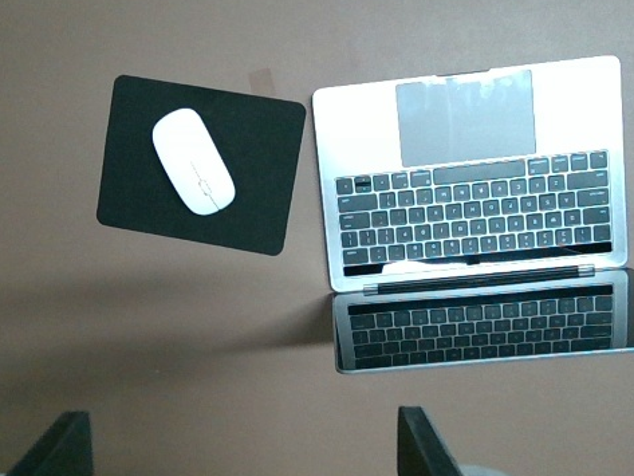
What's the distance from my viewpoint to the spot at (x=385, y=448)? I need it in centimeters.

58 cm.

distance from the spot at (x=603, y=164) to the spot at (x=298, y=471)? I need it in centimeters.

46 cm.

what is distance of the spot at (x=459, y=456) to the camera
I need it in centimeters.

58 cm.

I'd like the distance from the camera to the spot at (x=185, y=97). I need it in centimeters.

53 cm.

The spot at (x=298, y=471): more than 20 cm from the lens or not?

Yes.

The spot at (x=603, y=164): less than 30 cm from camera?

No.

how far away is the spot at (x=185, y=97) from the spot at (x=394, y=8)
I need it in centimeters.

23 cm.

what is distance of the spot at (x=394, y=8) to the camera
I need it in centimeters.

52 cm.

